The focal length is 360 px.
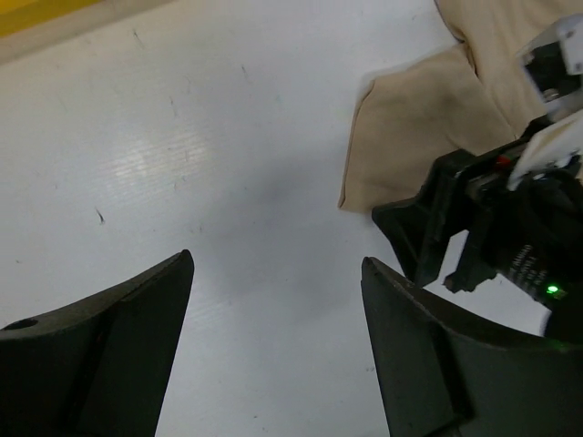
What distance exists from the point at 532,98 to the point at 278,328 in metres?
0.33

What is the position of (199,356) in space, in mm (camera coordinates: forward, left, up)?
(313, 80, -120)

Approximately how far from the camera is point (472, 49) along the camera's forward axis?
0.33 metres

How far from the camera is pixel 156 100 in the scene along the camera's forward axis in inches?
11.16

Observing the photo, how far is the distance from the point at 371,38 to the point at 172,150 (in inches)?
7.83

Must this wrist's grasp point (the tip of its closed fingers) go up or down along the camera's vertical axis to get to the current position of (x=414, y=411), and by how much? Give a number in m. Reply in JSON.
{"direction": "down", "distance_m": 0.029}

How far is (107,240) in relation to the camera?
0.29 meters

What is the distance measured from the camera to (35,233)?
27.6cm

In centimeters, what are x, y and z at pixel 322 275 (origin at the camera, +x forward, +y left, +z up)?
(32.9, -3.0, -5.0)

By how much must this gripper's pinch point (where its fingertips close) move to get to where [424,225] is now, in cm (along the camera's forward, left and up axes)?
(8.8, -9.5, 1.5)

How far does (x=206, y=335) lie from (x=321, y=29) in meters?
0.28

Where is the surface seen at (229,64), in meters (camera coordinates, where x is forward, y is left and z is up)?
(0.292, 0.050, 0.129)

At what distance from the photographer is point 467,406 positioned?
0.205ft

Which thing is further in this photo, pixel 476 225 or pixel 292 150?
pixel 292 150

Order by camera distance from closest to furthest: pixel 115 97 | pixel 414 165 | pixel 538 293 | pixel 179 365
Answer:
pixel 538 293 → pixel 115 97 → pixel 179 365 → pixel 414 165

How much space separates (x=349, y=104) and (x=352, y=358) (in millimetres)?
239

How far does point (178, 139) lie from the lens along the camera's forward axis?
11.43 inches

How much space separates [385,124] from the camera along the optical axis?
0.32m

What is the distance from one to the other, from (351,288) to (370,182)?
0.10m

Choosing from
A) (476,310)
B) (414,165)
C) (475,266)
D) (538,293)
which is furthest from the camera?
(476,310)

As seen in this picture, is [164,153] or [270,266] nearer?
[164,153]

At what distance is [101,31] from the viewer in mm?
271

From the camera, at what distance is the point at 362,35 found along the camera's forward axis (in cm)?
31.2

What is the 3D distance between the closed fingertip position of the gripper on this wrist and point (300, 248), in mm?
173

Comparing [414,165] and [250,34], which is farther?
[414,165]

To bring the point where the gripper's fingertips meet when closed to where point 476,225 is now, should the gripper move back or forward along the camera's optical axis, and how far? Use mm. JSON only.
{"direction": "forward", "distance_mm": 45}
